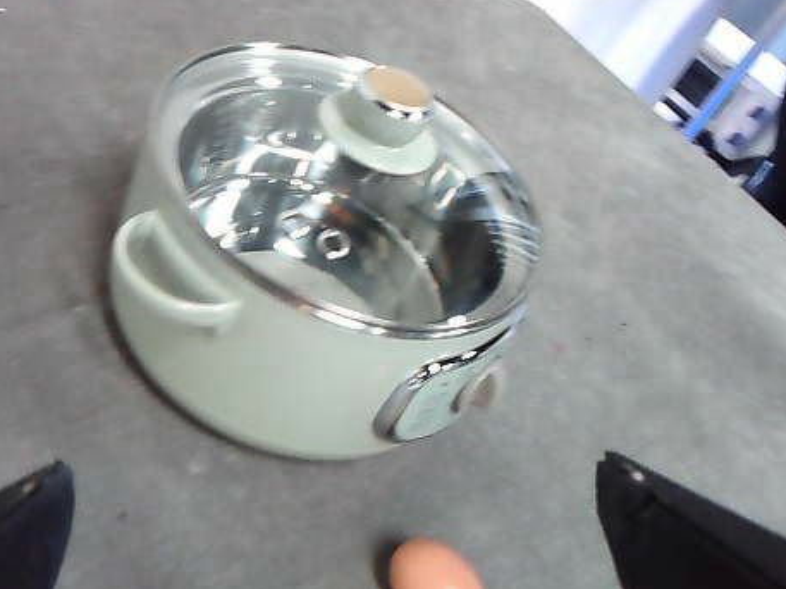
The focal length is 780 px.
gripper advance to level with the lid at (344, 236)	424mm
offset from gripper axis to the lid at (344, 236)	6mm right, 63mm down
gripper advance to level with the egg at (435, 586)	223mm
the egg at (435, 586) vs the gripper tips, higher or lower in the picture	lower
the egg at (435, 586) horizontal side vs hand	right
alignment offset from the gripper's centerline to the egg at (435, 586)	53mm right, 202mm down
